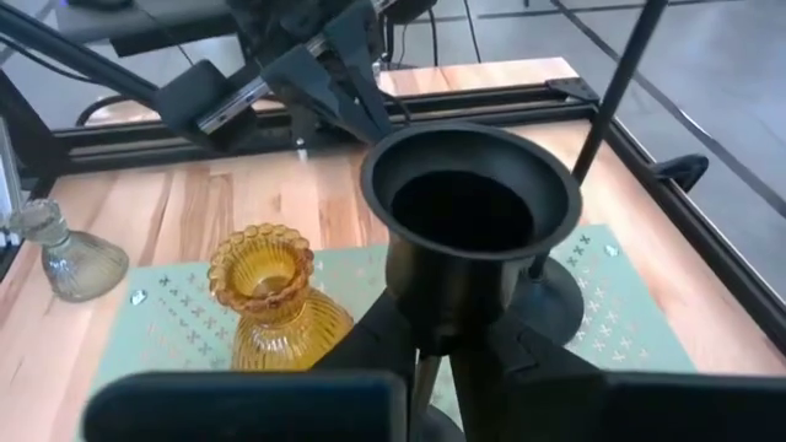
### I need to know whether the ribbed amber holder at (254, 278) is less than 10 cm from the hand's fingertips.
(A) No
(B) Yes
(B)

